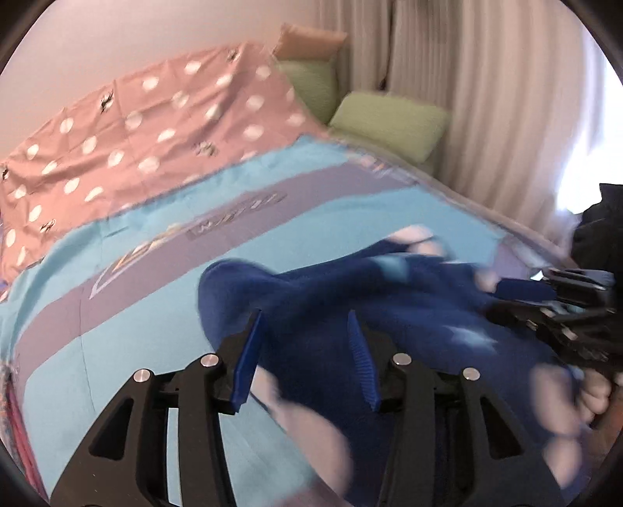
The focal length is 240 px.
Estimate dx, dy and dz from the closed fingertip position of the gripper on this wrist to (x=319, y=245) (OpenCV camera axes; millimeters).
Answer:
(14, -44, 165)

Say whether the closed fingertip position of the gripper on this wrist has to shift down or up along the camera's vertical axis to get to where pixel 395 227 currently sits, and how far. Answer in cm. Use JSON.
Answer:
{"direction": "up", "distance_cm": 7.3}

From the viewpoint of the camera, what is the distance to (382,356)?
0.254 feet

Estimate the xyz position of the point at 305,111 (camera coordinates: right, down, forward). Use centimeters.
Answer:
(-1.4, -63.0, 93.1)

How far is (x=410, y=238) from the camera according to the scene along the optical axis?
0.738 feet

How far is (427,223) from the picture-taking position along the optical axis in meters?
0.380

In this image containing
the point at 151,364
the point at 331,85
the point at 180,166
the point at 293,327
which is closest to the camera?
the point at 293,327

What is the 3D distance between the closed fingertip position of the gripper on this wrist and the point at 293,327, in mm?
22

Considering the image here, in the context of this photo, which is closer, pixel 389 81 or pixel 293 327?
pixel 293 327

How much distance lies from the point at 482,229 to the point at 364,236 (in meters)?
0.332

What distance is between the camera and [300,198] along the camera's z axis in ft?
1.282

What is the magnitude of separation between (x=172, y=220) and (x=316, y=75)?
3.464 feet

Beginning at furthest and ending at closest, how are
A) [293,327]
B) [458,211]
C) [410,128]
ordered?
1. [410,128]
2. [458,211]
3. [293,327]

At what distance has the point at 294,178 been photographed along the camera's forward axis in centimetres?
49.1

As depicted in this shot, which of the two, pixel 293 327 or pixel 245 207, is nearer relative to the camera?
pixel 293 327

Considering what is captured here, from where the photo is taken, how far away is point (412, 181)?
572 millimetres

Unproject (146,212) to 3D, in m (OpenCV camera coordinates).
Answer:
(-0.406, -0.103, 0.493)

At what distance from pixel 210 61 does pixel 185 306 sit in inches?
41.90

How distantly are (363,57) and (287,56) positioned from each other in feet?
1.359

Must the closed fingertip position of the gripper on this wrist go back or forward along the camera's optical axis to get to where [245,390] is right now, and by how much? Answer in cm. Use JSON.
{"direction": "back", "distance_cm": 6.1}

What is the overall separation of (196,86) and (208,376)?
105.1 cm

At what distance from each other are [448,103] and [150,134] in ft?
4.079

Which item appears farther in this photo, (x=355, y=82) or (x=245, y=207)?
(x=355, y=82)

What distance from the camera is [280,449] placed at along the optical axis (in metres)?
0.129

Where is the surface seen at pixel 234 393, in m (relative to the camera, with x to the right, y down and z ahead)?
(-0.023, 0.043, 0.062)

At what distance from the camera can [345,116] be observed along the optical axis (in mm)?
1018

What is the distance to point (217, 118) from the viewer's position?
735 mm
